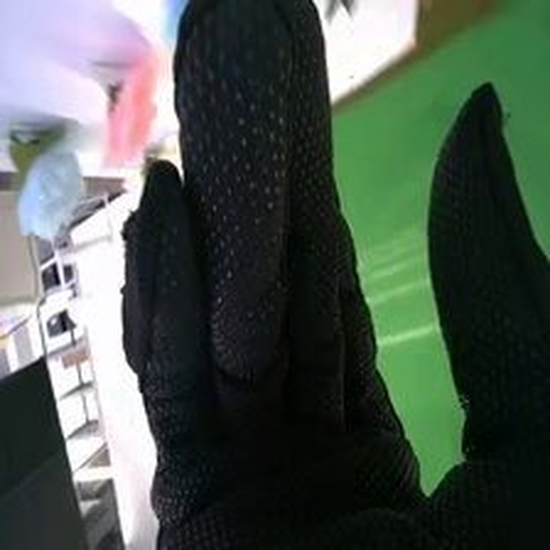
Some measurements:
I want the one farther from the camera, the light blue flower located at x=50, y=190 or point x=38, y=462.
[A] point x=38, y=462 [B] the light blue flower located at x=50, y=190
A

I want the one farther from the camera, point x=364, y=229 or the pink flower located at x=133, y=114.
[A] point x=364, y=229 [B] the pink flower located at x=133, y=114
A

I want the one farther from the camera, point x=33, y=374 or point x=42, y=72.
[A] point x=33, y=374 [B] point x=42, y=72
A

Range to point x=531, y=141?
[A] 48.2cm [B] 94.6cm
B

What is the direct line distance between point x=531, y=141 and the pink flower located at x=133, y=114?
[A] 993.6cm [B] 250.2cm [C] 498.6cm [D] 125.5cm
D

